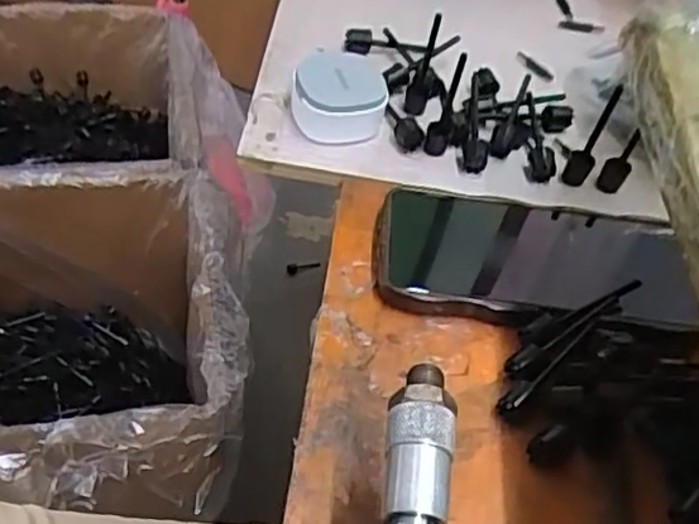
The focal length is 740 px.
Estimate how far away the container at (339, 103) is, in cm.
44.5
